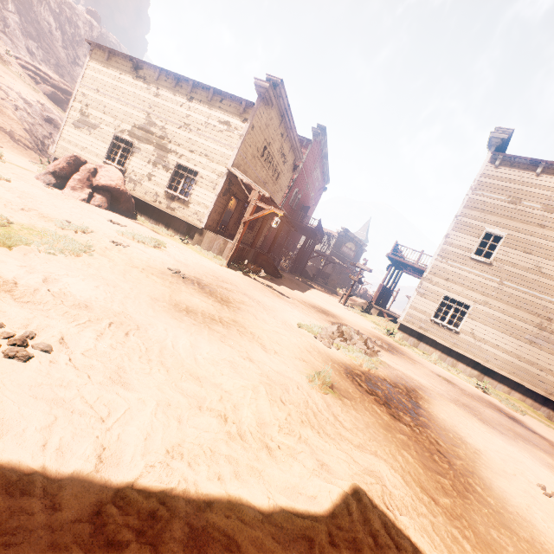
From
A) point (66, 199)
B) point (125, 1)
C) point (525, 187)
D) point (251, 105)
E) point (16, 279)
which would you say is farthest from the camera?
point (125, 1)

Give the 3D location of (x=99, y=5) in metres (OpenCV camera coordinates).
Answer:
(-45.31, -69.13, 70.56)

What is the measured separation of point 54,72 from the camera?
137ft

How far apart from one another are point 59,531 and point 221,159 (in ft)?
45.3

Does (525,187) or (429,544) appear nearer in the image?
(429,544)

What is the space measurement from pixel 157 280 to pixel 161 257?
2321mm

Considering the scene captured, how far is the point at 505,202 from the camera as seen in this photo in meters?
14.3

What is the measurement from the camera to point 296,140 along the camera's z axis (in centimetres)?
1870

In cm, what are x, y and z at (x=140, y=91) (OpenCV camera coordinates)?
(-694, -945, 1410)

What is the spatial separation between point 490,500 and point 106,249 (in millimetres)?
7799

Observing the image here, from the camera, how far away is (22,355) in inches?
84.2

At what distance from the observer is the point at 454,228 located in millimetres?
15211

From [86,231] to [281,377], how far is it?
601 centimetres

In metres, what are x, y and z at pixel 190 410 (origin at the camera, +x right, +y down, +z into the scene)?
(-0.77, 1.20, 2.48)

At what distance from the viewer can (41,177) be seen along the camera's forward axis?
10820 millimetres

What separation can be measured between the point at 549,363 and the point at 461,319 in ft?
12.2

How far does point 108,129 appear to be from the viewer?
1449cm

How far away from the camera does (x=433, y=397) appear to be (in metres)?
6.60

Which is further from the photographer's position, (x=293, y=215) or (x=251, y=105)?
(x=293, y=215)

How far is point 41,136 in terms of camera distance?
22.6 m

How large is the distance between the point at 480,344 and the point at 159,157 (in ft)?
61.1

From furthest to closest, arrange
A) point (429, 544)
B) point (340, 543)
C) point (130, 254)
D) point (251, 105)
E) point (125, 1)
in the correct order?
point (125, 1)
point (251, 105)
point (130, 254)
point (429, 544)
point (340, 543)

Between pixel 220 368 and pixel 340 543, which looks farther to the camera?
pixel 220 368
